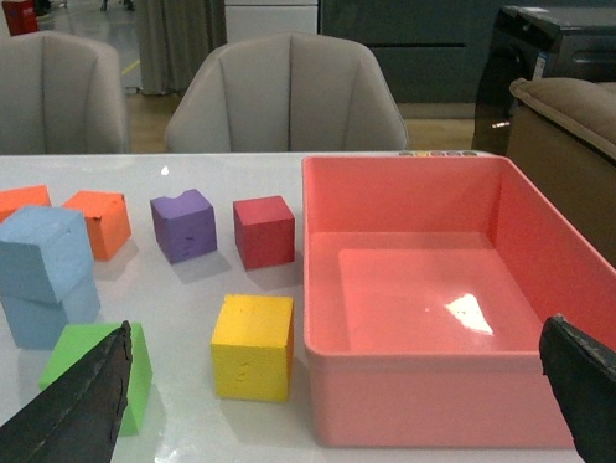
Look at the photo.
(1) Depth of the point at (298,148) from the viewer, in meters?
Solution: ~1.091 m
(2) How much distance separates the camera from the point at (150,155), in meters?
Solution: ~0.859 m
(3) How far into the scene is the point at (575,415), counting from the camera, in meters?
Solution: ~0.092 m
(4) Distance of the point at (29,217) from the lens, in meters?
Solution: ~0.409 m
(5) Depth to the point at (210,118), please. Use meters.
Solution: ~1.017 m
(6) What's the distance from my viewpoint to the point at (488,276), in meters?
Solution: ~0.563 m
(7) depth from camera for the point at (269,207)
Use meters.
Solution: ~0.569 m
